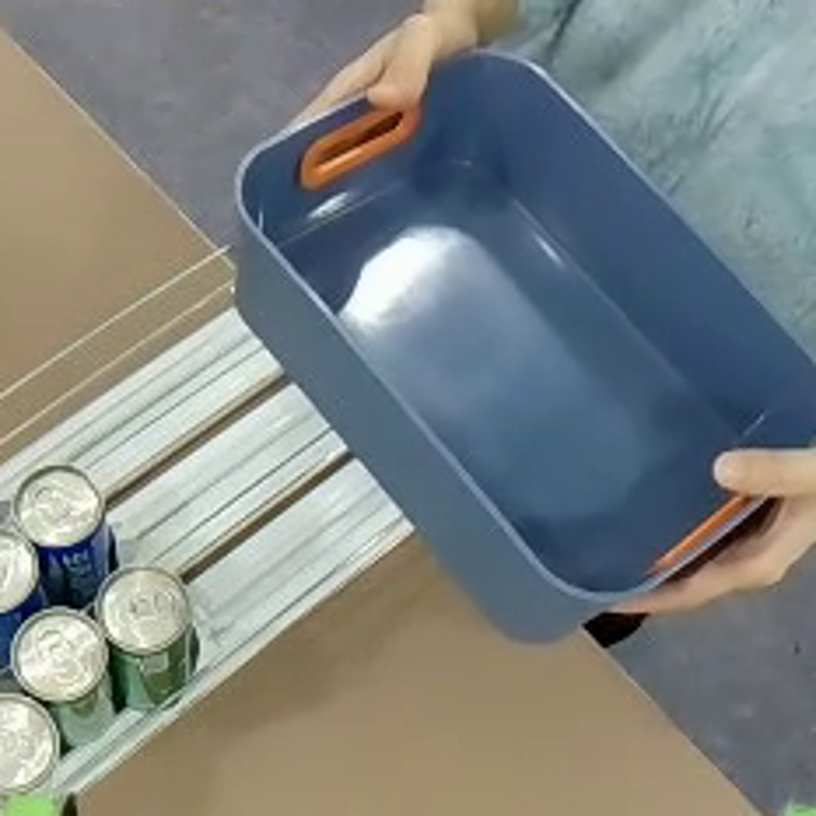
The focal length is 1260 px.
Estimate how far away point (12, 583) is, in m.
0.663
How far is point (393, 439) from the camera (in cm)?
60.9
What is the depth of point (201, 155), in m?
2.079
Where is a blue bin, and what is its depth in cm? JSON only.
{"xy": [516, 330], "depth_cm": 69.6}
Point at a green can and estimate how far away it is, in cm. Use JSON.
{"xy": [141, 607], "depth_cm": 67.1}
